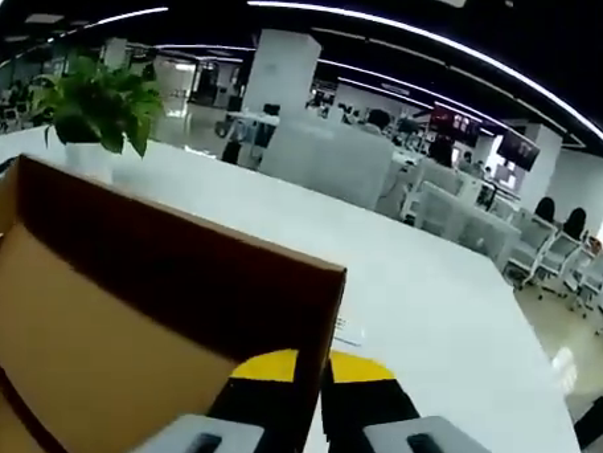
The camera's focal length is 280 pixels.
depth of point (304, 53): 4.86 m
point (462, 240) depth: 0.93 m
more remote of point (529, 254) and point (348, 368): point (529, 254)
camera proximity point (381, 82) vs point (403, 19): point (403, 19)
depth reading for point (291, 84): 5.12 m
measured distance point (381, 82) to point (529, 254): 4.20 m
